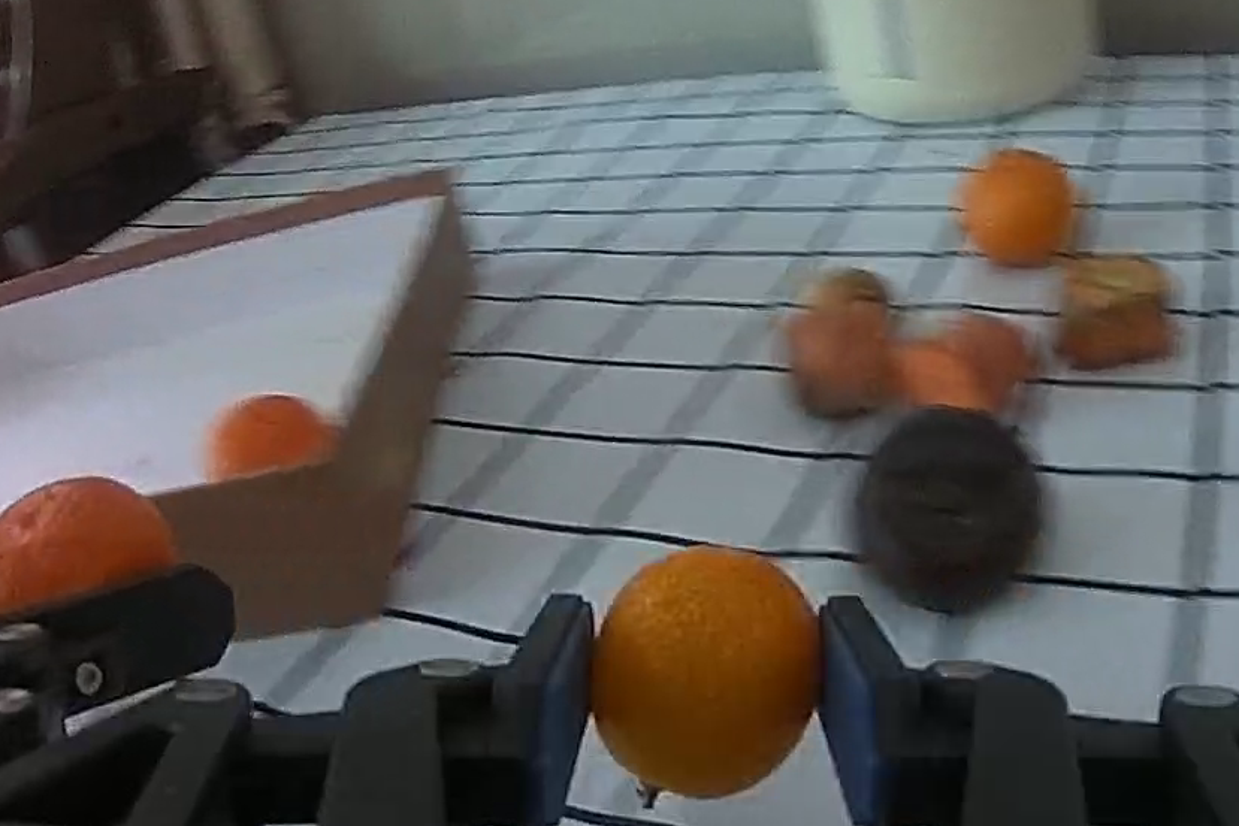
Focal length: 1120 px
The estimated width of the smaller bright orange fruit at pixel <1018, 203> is 3.9 cm.
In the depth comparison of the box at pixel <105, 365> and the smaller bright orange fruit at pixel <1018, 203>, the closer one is the smaller bright orange fruit.
